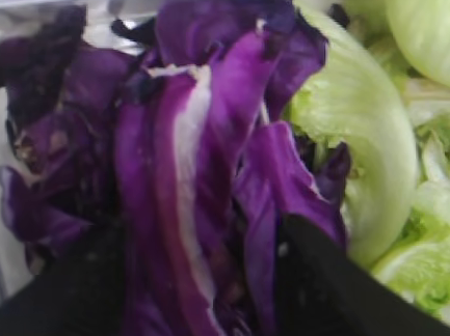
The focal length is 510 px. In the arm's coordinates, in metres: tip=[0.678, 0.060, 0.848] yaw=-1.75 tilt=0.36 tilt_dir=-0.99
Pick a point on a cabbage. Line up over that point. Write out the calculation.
Cabbage: at (196, 191)
Where the gripper would land: (188, 235)
Offset right in the picture ≈ 0.003 m
Offset up in the picture ≈ 0.011 m
Picture right, in the arm's axes = (cos(yaw), sin(yaw)) = (cos(-1.75), sin(-1.75)) = (-0.178, -0.984)
Picture up, in the arm's axes = (-sin(yaw), cos(yaw)) = (0.984, -0.178)
Move = offset right * picture right + offset up * picture up = 0.003 * (-0.178, -0.984) + 0.011 * (0.984, -0.178) = (0.010, -0.005) m
Goal = tip + move = (0.678, 0.060) + (0.010, -0.005) = (0.688, 0.055) m
Distance to move = sqrt(0.010^2 + (-0.005)^2) = 0.011 m
Lined up before the move (within 0.02 m)? 0.011 < 0.02, so yes
